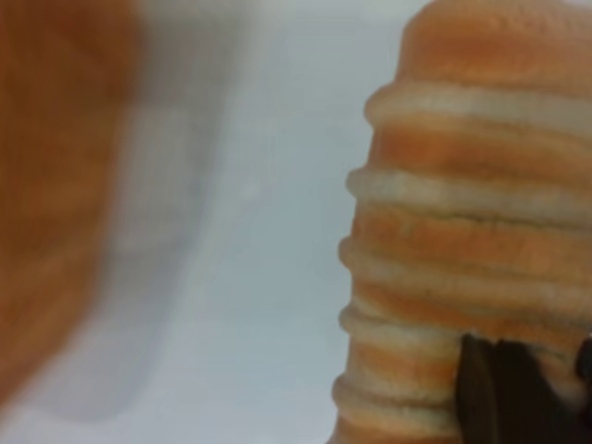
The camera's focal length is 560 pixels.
<question>distance from the point at (309, 59) to the point at (505, 379)?
A: 374 mm B: 227 mm C: 616 mm D: 138 mm</question>
<answer>D</answer>
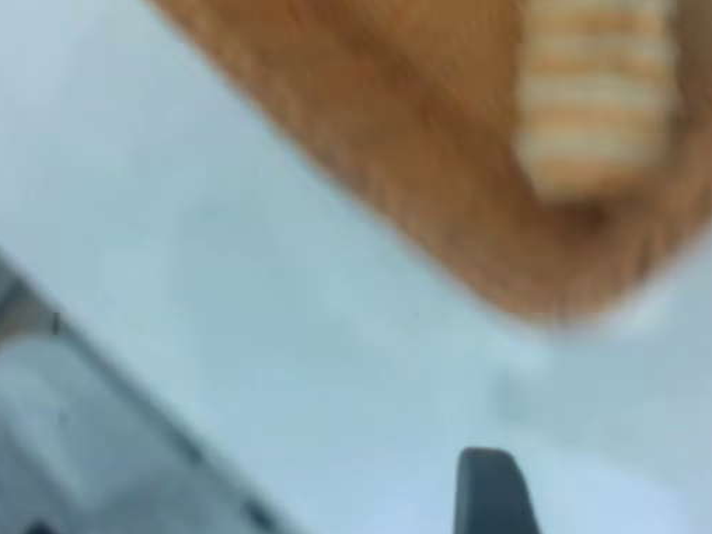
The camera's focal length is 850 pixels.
<question>distance from the bread at (593, 81) to the point at (635, 492)?
A: 185 mm B: 108 mm C: 319 mm D: 549 mm</question>
<answer>A</answer>
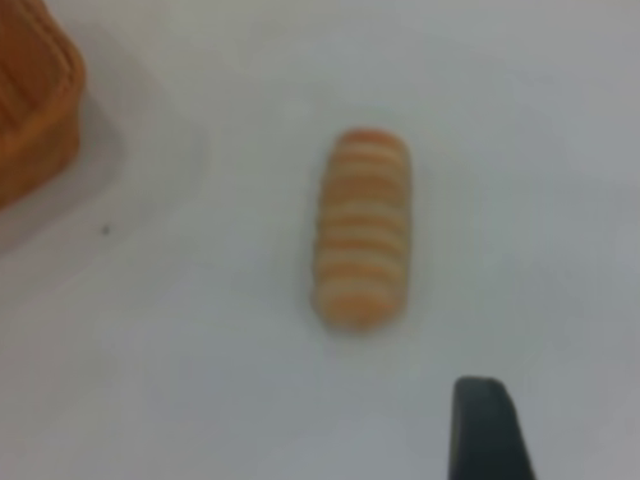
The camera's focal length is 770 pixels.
<question>distance from the bread at (364, 230) to the point at (166, 8)?
A: 952 mm B: 295 mm C: 530 mm D: 1712 mm</question>
<answer>B</answer>
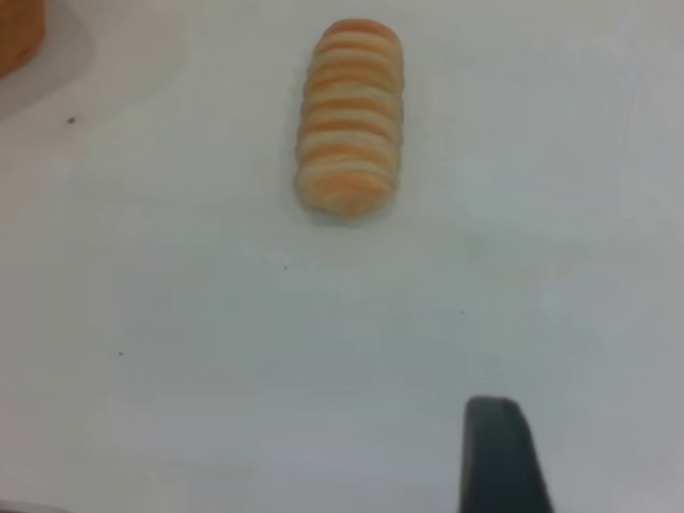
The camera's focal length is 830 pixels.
<question>distance from the bread at (350, 117) to the point at (41, 263)?
A: 203 mm B: 418 mm</question>
<answer>A</answer>
